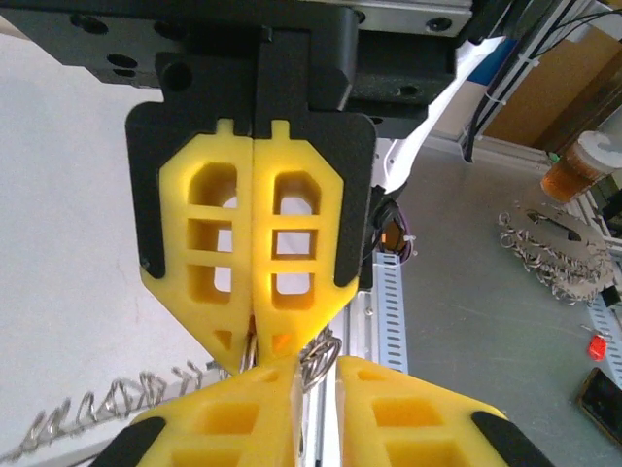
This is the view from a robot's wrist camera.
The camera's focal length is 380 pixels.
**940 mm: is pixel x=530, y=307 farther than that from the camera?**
no

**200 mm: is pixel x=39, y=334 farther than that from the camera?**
yes

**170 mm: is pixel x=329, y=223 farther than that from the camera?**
no

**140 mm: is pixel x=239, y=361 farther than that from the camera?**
no

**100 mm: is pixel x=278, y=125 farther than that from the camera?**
no

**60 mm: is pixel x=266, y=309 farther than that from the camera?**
yes

